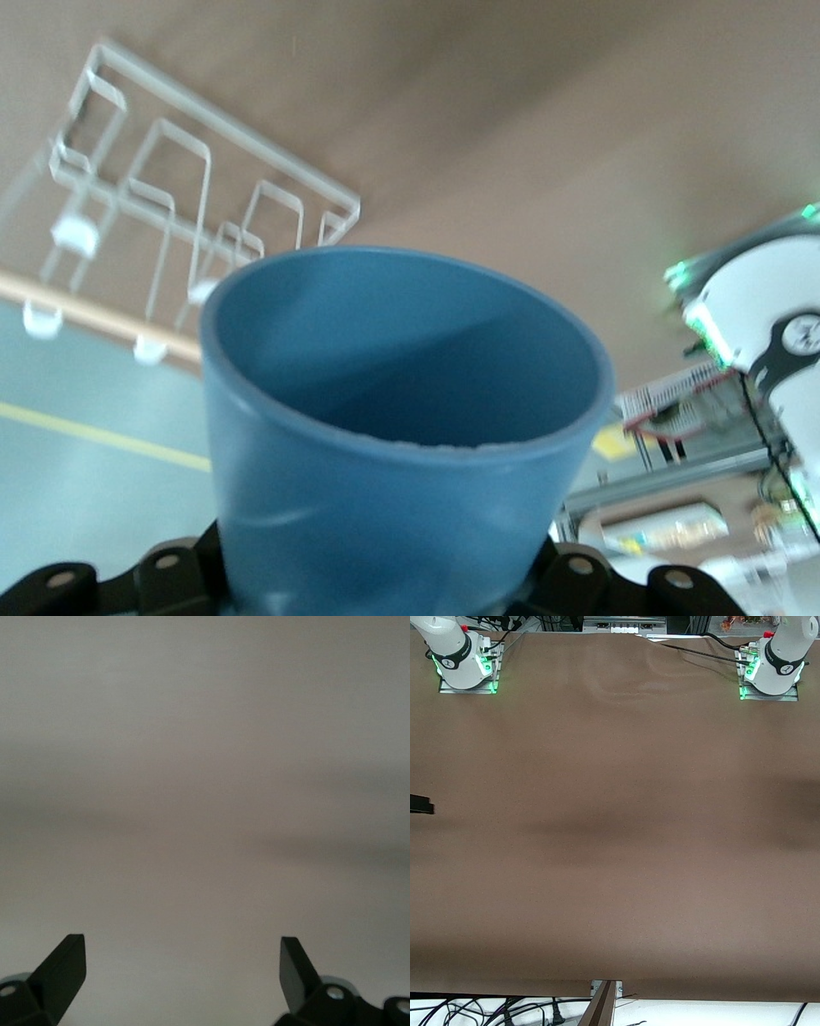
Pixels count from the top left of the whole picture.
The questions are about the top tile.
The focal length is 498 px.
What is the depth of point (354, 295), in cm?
15.0
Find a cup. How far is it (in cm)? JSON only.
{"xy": [398, 423], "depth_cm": 18.4}
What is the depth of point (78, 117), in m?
0.379
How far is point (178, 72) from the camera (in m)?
0.361
